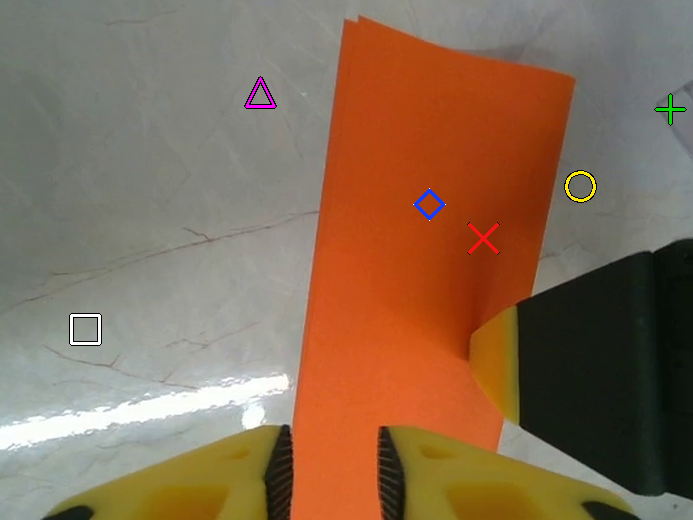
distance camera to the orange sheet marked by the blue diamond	17.1 cm
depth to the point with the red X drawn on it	19.0 cm
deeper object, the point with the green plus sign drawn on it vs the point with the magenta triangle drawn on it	The point with the green plus sign drawn on it
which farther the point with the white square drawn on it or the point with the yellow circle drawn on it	The point with the yellow circle drawn on it
